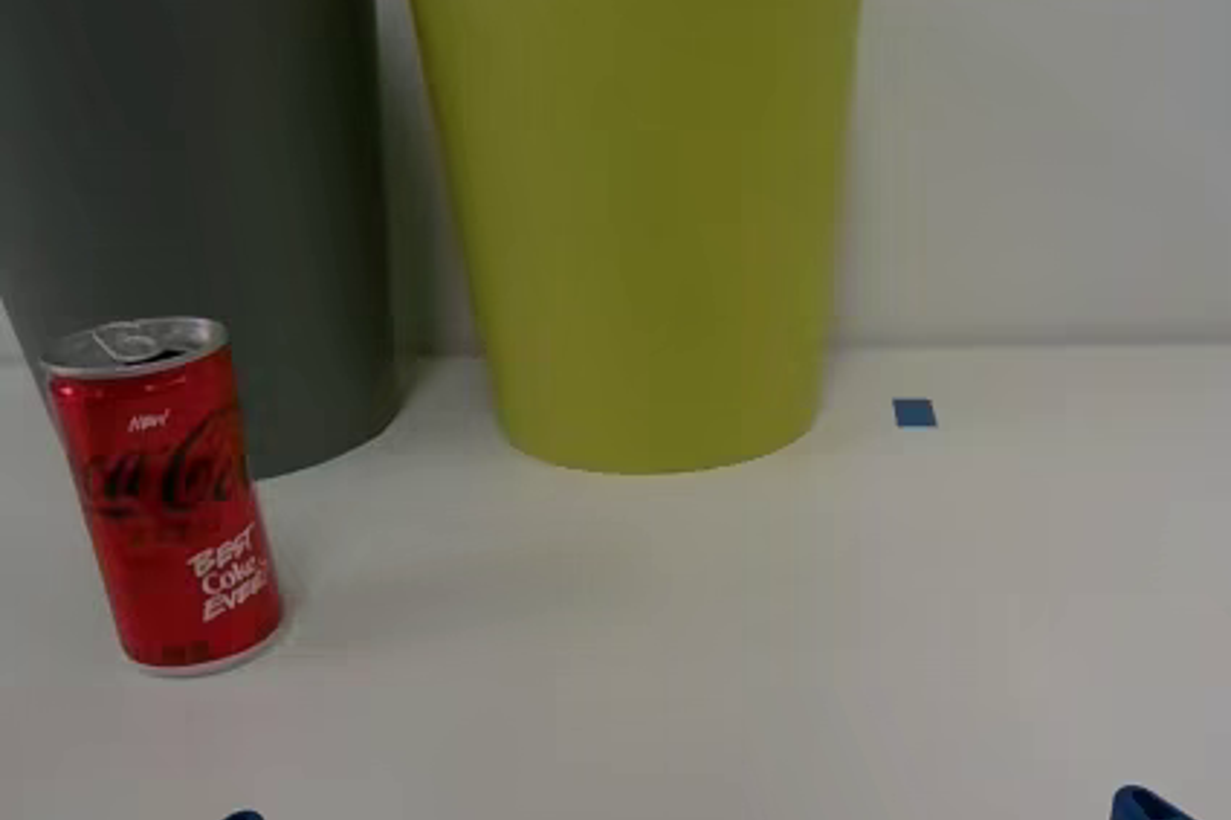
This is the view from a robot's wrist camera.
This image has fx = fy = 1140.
- I want to know how far the can is from the camera. No need to be exact.
- Approximately 0.33 m
